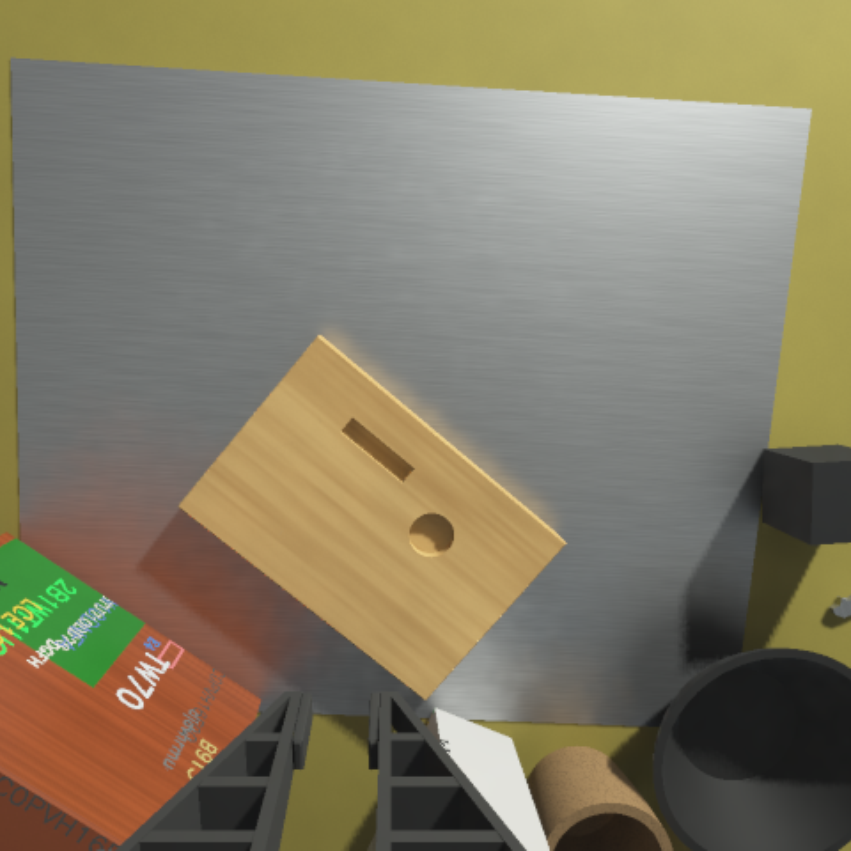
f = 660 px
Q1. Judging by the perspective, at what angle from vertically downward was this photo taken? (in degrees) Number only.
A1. 9

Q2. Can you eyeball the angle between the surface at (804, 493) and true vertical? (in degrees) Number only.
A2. 2

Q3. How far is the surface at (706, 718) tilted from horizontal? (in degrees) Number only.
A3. 0

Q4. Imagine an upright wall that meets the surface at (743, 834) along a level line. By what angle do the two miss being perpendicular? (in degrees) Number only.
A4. 56

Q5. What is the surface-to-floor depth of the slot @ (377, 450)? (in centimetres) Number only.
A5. 0.3

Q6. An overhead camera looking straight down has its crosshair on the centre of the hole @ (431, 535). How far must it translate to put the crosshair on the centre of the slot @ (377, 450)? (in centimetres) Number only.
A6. 3.7

